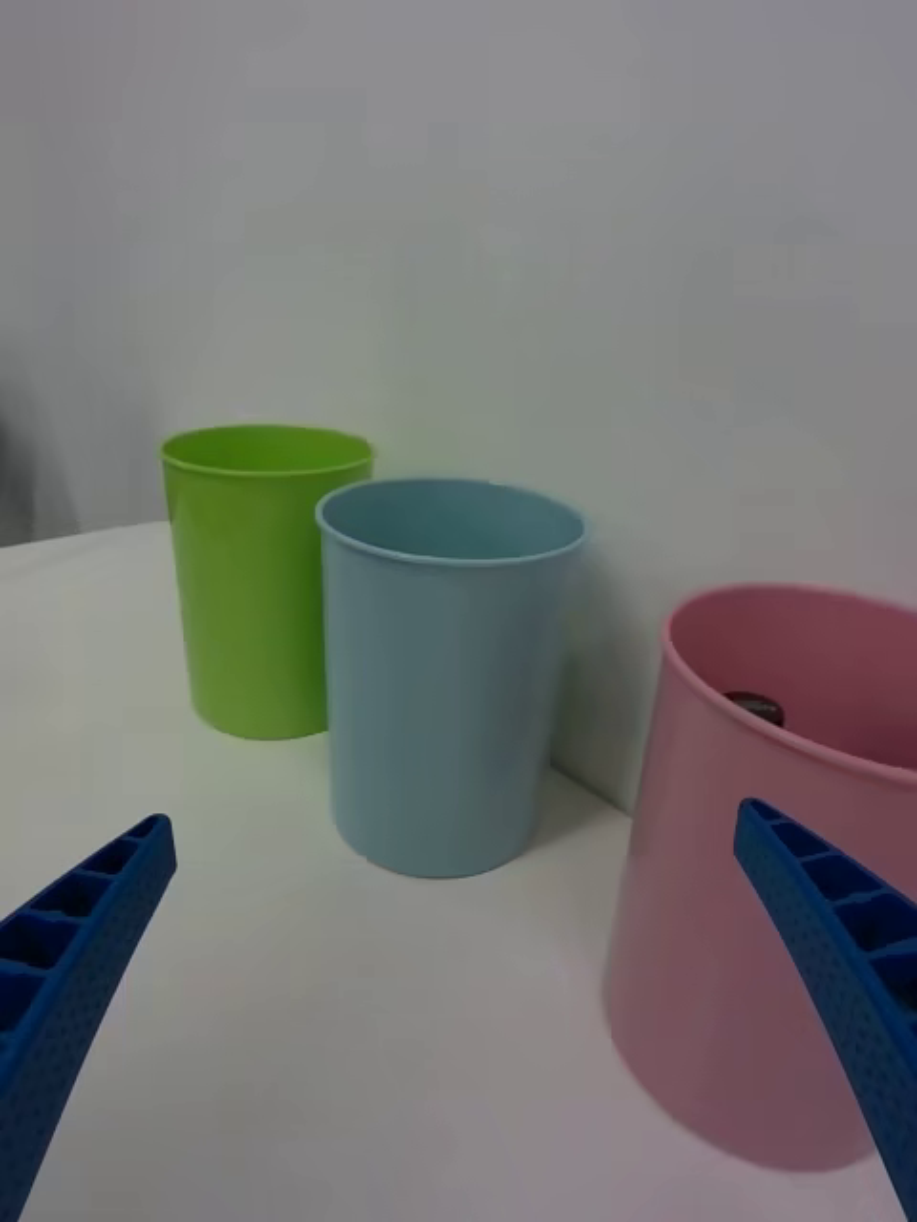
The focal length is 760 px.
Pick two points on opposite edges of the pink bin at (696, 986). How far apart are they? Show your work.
Actual size: about 26.5 cm
Edge pixels: (725, 1148), (819, 590)
Size in the image = sqrt((819 - 725)^2 + (1148 - 590)^2) = 566 px
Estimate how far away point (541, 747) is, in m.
0.485
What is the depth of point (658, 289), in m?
0.435
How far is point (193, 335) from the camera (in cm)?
88.1
